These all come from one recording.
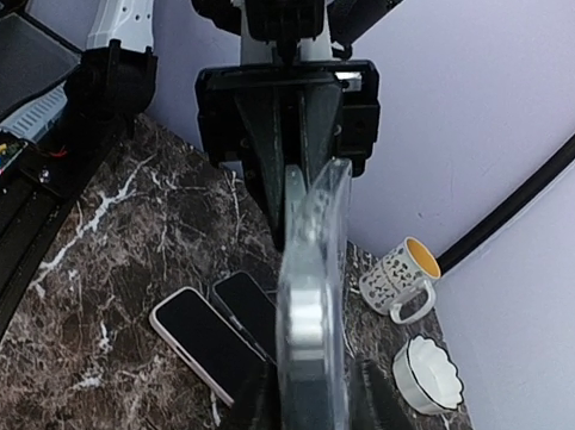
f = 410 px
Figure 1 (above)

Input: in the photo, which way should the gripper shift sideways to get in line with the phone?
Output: left
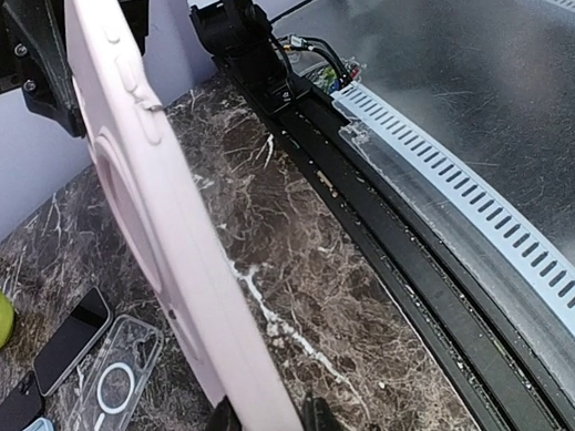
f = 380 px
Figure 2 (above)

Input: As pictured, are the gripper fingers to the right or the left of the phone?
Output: right
